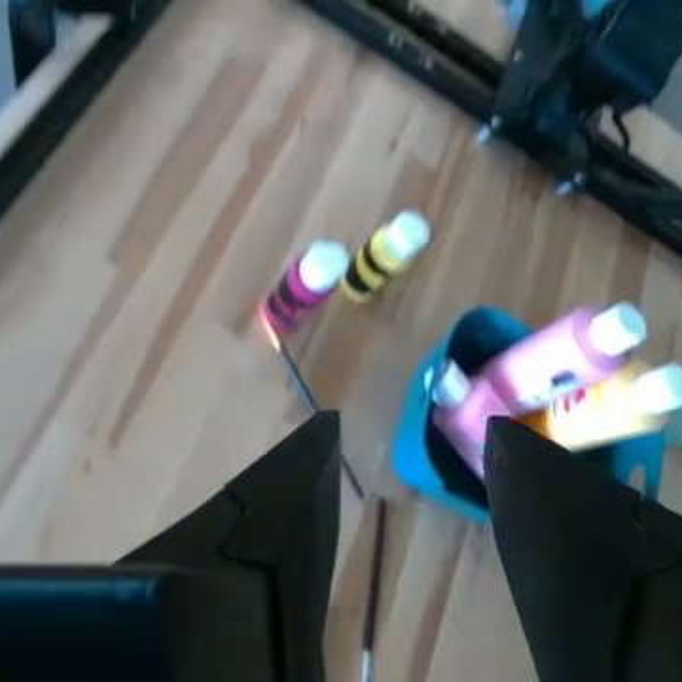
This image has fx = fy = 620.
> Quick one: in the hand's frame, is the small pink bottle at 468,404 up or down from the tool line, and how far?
down 13.1 centimeters
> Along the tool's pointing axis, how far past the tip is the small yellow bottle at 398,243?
33.6 centimeters
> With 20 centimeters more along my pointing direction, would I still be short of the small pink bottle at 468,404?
yes
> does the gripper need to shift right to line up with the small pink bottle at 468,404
yes
